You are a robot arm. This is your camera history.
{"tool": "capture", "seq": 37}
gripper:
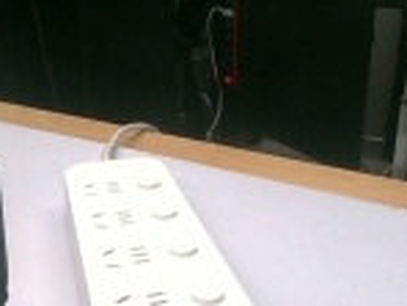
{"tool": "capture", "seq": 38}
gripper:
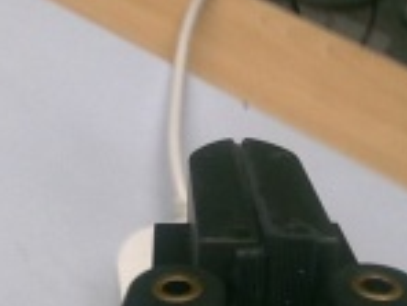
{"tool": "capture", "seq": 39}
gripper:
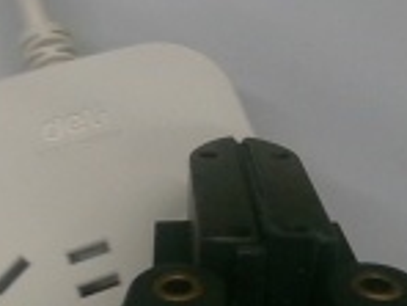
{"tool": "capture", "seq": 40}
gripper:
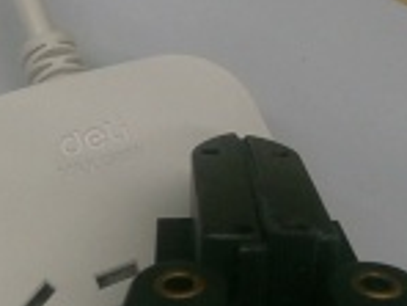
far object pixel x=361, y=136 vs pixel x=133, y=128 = Pixel x=361, y=136.
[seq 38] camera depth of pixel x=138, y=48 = 0.34 metres.
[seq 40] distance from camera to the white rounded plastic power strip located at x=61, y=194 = 0.11 metres.
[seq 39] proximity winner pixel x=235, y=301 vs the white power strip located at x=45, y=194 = Pixel x=235, y=301.
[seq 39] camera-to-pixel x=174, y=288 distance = 0.07 metres.
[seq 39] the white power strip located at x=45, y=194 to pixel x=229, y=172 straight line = 0.04 metres.
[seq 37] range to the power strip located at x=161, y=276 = 0.30 metres.
